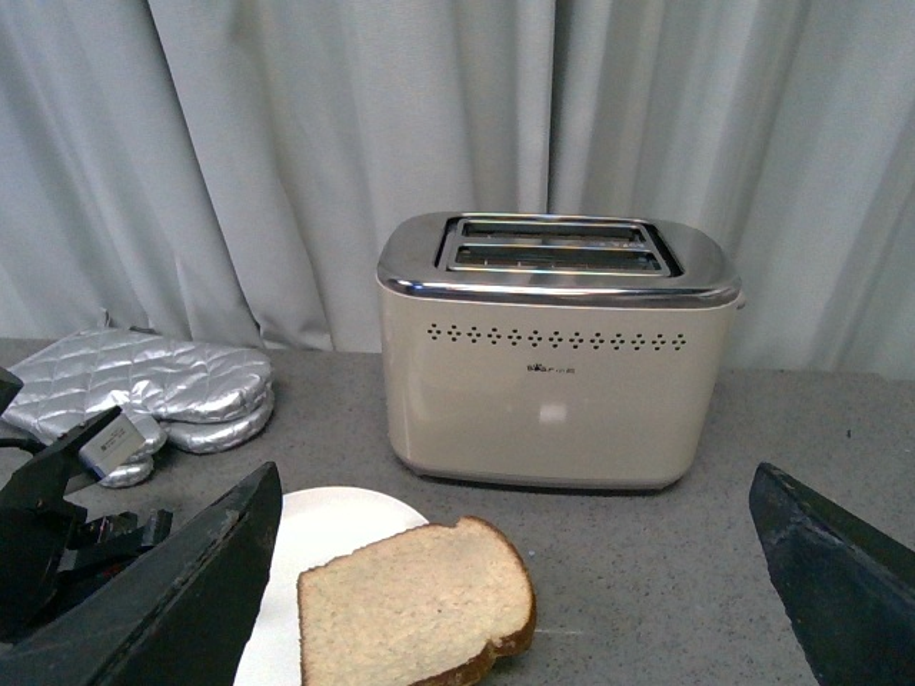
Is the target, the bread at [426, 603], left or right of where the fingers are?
Going by the photo, left.

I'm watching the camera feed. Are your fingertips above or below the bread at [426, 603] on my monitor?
The fingertips appear above the bread at [426, 603] in the picture.

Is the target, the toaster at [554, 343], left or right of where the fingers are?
Going by the photo, right.

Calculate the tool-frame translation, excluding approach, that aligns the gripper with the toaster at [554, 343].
Move the gripper 0.055 m right and 0.117 m down.

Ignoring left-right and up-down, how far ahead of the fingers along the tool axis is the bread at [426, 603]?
Approx. 0.142 m.

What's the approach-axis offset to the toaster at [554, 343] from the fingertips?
The toaster at [554, 343] is 0.255 m ahead.

